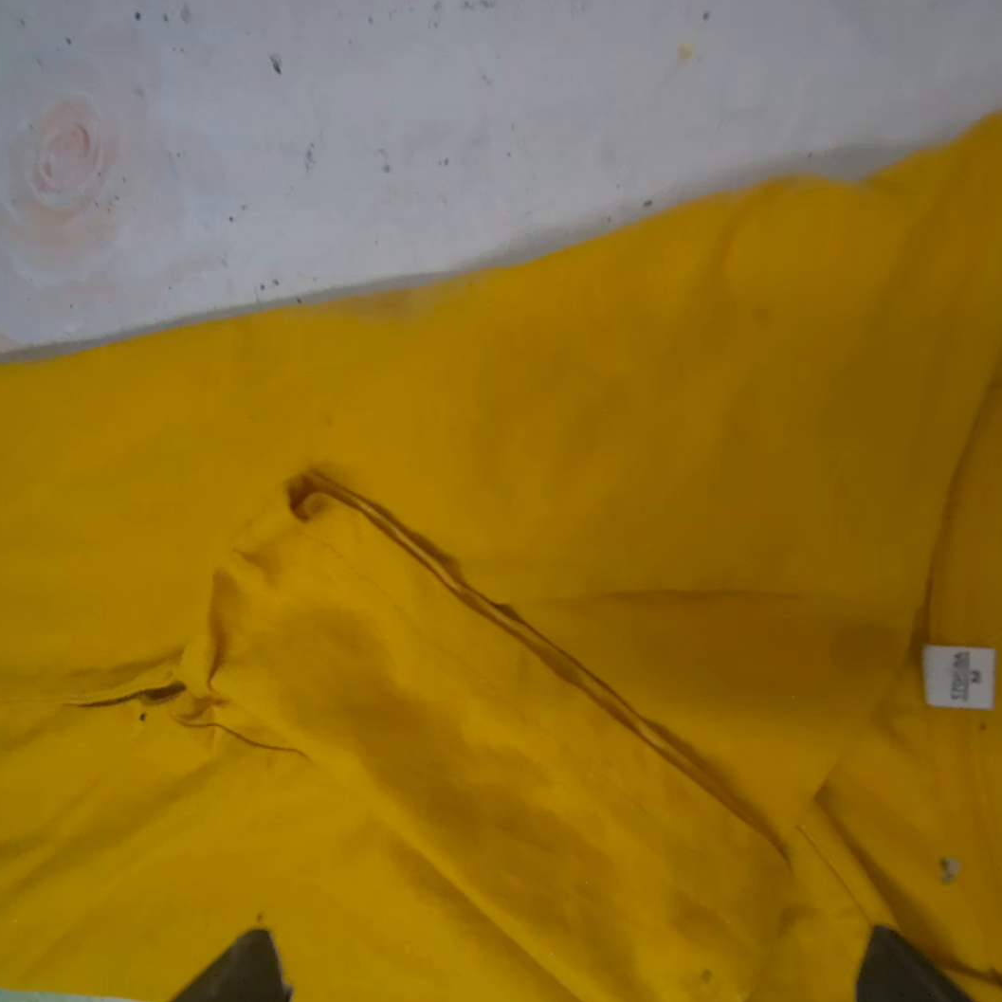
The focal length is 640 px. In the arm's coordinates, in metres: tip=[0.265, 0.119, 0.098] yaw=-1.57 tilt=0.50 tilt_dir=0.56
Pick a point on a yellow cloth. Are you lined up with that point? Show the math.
Yellow cloth: pixel (399, 628)
Spot straight below the gripper: (636, 801)
Offset right in the image ≈ -0.064 m
Offset up in the image ≈ 0.040 m
Image right, in the arm's axes = (cos(yaw), sin(yaw)) = (cos(-1.57), sin(-1.57)) = (0.001, -1.000)
Image up, in the arm's axes = (-sin(yaw), cos(yaw)) = (1.000, 0.001)
Move = offset right * image right + offset up * image up = -0.064 * (0.001, -1.000) + 0.040 * (1.000, 0.001) = (0.040, 0.064) m
New position = tip + move = (0.265, 0.119) + (0.040, 0.064) = (0.305, 0.183) m
Length of the move = sqrt(0.040^2 + 0.064^2) = 0.075 m
Lined up (within 0.02 m)? 0.075 >= 0.02, so no
